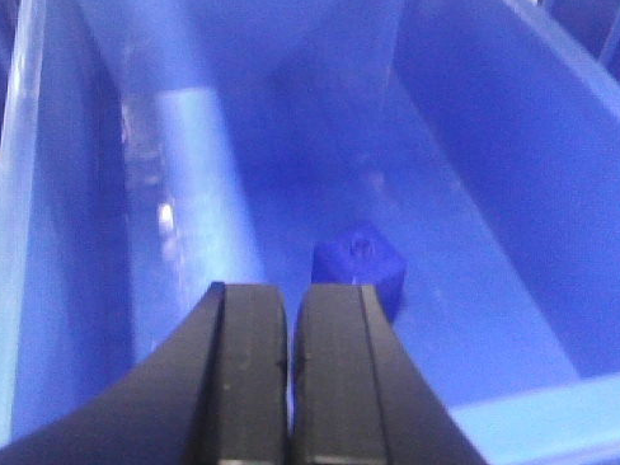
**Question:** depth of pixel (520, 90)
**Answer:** Approximately 44.5 centimeters.

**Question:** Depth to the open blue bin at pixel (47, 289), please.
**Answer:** That's 30.2 centimeters.

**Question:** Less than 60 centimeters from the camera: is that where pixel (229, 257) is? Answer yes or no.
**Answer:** yes

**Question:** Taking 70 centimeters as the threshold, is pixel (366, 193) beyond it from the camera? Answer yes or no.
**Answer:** no

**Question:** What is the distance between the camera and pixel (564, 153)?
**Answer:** Close to 41.1 centimeters.

